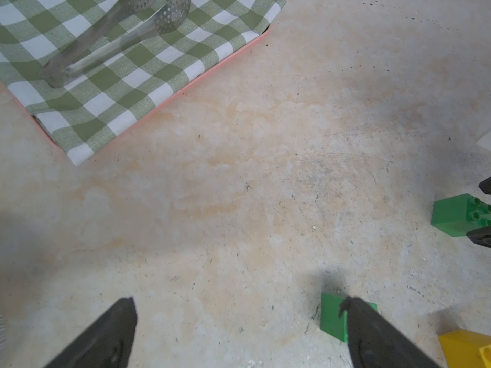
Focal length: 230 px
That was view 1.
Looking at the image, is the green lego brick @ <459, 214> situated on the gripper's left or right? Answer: right
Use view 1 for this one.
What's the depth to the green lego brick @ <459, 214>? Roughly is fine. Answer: 248 millimetres
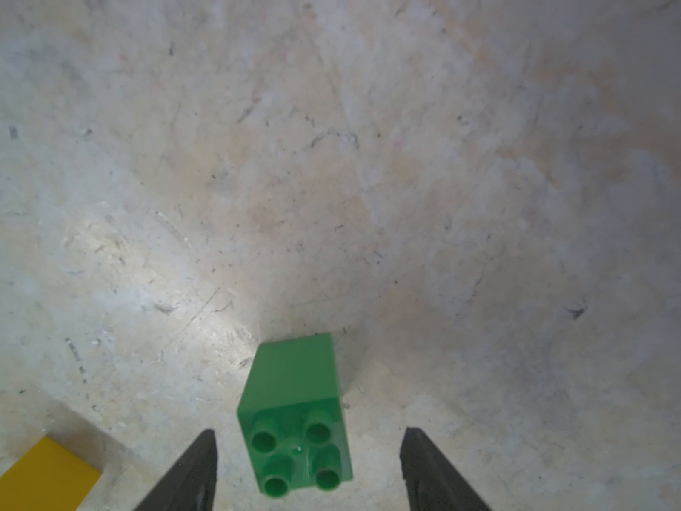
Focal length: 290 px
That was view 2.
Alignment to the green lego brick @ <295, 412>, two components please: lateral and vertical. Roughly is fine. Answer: 6 millimetres to the left; 15 millimetres up
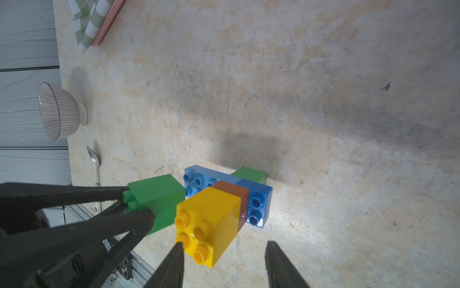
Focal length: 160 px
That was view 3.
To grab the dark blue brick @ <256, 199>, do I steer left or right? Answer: right
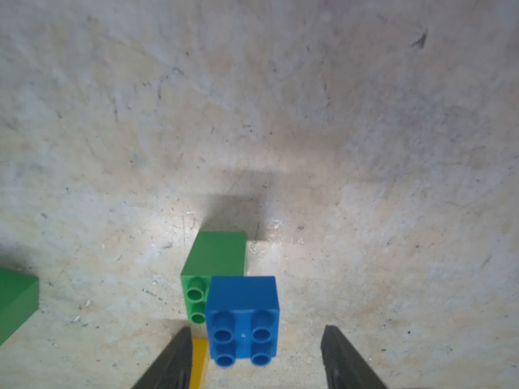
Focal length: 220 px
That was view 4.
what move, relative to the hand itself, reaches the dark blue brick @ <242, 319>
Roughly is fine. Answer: 9 millimetres to the left; 4 millimetres up; 2 millimetres forward
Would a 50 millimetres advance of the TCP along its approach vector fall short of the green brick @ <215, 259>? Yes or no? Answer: no
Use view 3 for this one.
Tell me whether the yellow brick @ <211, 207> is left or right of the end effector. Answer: left
